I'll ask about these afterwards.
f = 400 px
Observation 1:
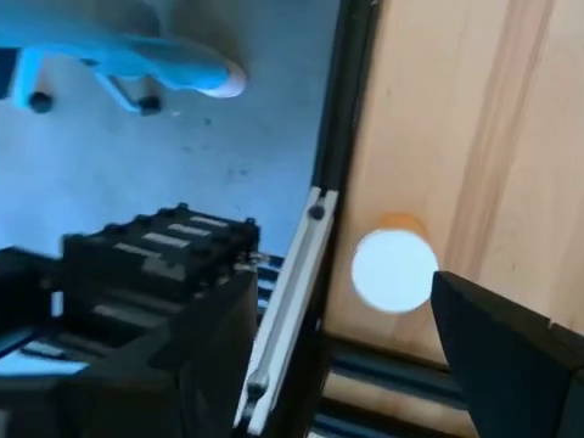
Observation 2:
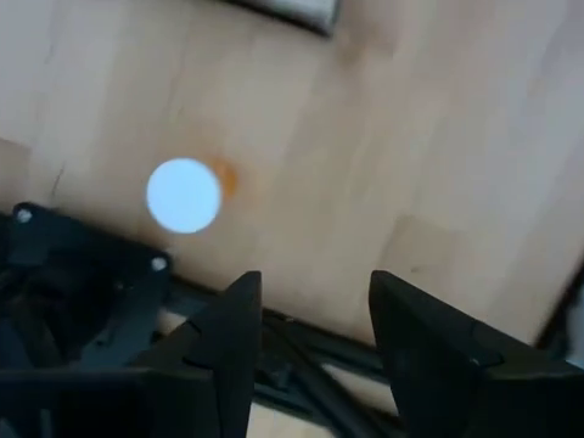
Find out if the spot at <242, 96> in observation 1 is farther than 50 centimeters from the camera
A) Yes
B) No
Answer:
A
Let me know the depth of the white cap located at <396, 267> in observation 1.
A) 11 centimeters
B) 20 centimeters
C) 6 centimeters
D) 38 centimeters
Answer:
B
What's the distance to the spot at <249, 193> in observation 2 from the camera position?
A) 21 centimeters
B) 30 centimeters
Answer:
B
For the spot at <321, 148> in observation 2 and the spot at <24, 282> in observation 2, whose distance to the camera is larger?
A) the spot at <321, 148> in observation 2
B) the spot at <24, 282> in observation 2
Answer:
A
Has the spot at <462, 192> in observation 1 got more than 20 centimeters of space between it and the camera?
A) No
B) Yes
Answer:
B
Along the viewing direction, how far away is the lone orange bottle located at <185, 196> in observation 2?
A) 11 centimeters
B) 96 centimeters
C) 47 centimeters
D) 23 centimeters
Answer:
D
